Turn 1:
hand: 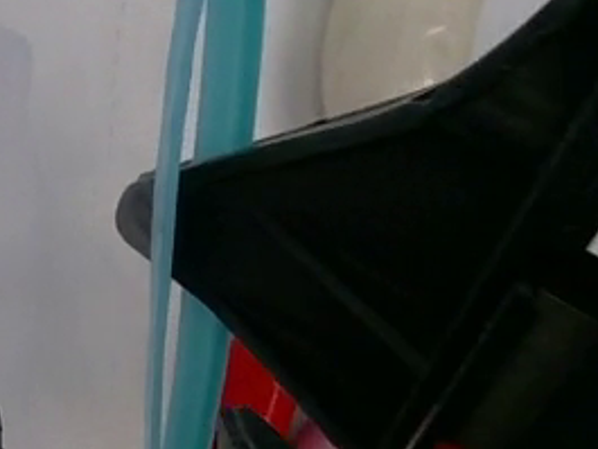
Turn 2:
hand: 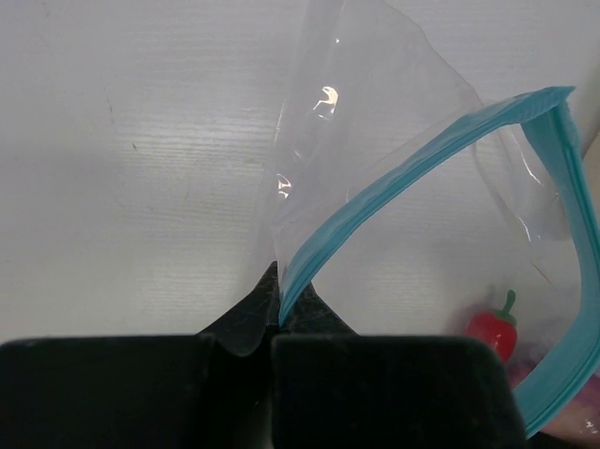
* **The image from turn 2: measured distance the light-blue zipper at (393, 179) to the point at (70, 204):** 23.0 cm
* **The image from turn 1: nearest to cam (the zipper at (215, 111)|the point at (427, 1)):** The zipper at (215, 111)
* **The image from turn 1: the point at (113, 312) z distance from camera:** 32.7 cm
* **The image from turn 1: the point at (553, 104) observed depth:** 13.4 cm
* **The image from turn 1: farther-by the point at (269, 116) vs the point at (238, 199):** 19.6 cm
